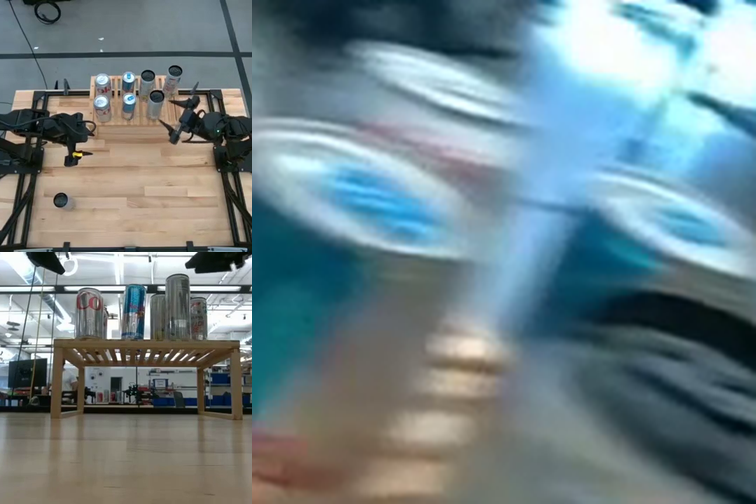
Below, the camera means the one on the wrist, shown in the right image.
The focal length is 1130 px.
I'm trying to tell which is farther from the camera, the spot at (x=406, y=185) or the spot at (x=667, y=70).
The spot at (x=667, y=70)
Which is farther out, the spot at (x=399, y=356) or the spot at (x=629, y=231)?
The spot at (x=629, y=231)
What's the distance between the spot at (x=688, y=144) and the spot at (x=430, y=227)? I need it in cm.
355.7 centimeters
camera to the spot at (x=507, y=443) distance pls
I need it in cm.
16.6 centimeters
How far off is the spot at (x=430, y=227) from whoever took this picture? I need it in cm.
22.9 centimeters
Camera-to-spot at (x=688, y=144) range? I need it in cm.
372.0 centimeters
